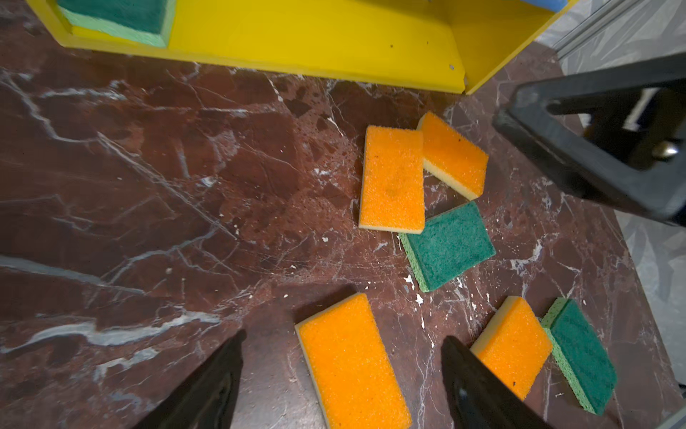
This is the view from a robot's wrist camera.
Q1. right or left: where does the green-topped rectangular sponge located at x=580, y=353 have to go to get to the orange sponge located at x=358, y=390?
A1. left

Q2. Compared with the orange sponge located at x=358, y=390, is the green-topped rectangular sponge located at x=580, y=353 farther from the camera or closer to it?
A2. farther

